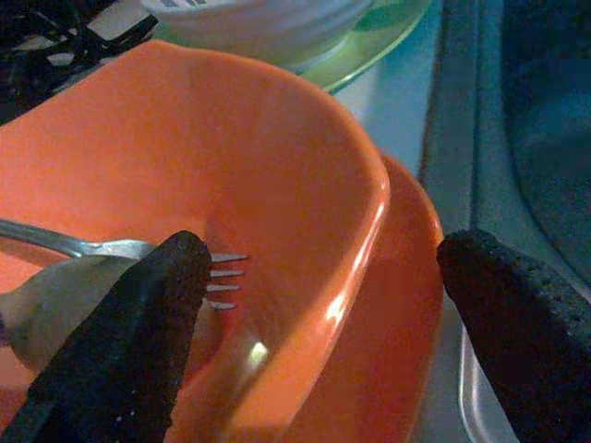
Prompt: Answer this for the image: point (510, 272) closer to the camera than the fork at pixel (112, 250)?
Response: yes

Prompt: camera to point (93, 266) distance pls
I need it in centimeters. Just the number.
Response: 12.8

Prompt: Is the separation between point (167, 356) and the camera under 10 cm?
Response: yes

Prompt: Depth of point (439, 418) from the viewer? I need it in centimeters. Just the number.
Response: 9.5

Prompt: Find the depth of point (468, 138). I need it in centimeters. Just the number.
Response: 16.8

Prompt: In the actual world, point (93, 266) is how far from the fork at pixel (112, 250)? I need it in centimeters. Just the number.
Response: 1.9

